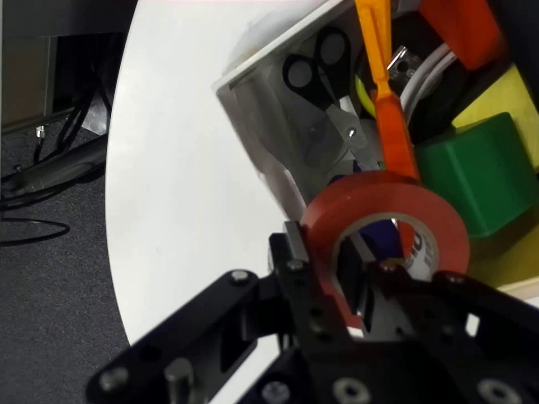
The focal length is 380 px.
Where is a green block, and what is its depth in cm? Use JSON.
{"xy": [475, 164], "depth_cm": 18.6}
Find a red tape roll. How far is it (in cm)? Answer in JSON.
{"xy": [370, 197], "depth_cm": 14.6}
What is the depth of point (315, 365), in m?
0.077
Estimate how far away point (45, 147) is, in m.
0.847
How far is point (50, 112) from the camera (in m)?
0.722
